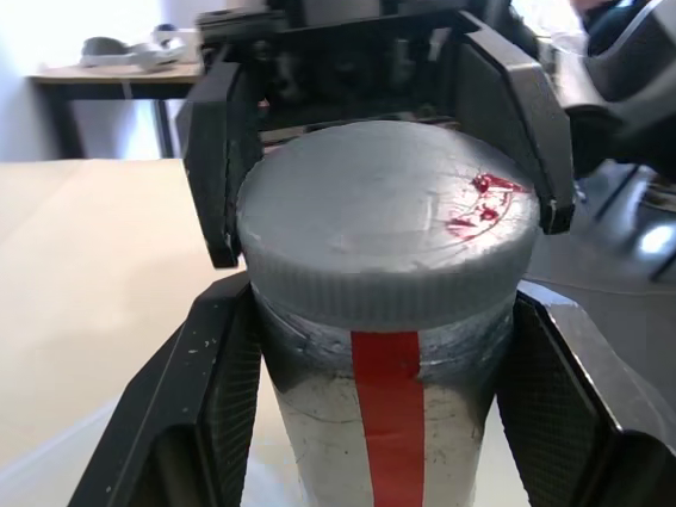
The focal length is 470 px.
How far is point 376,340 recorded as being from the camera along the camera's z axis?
0.065 meters

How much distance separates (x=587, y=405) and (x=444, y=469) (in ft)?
0.109

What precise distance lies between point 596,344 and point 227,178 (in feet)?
0.221

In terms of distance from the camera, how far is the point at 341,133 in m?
0.090

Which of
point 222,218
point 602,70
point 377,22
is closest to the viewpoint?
point 222,218

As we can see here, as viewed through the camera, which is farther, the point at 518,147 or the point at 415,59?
the point at 415,59

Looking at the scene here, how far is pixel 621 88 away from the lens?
0.266 metres

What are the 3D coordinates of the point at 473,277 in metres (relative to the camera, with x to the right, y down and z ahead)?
(0.018, 0.003, 0.061)

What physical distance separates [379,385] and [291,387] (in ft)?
0.056

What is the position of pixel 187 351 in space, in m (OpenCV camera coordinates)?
(-0.022, 0.014, 0.069)

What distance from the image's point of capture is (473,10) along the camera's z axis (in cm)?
12.4

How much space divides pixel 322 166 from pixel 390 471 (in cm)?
5.4

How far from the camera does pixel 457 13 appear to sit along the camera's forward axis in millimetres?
122

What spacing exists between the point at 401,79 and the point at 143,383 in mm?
102

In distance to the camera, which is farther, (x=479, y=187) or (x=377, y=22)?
(x=377, y=22)

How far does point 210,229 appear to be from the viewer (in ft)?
0.272

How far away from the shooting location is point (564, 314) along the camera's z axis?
7.4 cm

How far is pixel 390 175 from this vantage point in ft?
0.251

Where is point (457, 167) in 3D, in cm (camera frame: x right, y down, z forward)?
(1.9, -1.4, 7.6)

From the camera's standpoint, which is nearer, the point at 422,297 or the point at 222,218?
the point at 422,297

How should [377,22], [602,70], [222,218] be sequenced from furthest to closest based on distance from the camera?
[602,70]
[377,22]
[222,218]

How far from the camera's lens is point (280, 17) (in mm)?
124

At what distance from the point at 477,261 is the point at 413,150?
29 mm
